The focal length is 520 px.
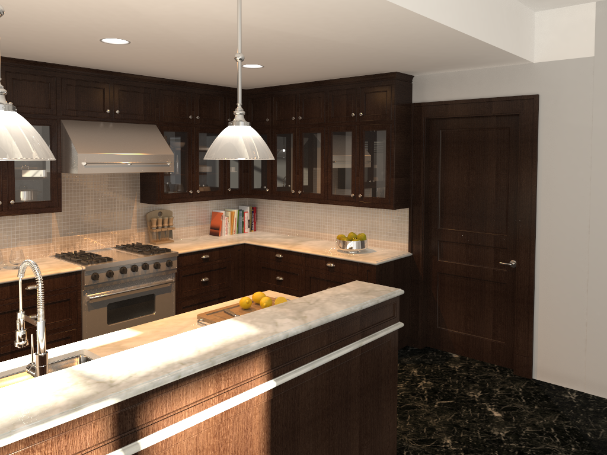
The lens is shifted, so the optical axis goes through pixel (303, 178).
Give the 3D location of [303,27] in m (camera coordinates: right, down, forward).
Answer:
(0.00, -0.90, 3.12)

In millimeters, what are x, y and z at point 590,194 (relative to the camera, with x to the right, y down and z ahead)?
(2192, 122, 4003)

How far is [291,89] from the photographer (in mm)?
5579

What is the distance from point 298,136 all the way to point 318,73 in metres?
0.88

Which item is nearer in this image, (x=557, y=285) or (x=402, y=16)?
(x=402, y=16)

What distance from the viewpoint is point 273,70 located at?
4.67 m

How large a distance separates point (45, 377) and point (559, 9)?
4.22 metres

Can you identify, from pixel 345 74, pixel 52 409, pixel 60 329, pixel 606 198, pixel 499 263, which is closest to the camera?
pixel 52 409

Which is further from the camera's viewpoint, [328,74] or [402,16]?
[328,74]

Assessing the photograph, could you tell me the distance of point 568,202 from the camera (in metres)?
4.11

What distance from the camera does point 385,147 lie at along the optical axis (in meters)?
4.83

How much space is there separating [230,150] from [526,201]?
3.01m

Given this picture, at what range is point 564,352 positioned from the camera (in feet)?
13.6

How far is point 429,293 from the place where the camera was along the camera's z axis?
5002 mm

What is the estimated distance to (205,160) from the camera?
222 inches

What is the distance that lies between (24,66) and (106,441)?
11.6ft

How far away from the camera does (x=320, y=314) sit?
2414 mm

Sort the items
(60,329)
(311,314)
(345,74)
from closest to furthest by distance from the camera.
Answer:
(311,314)
(60,329)
(345,74)

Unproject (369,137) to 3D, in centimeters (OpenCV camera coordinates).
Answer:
(63, -39, 495)

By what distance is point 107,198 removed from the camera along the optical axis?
511cm

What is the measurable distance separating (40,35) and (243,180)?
3022mm

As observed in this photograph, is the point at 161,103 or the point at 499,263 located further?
the point at 161,103

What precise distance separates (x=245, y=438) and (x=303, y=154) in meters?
3.68
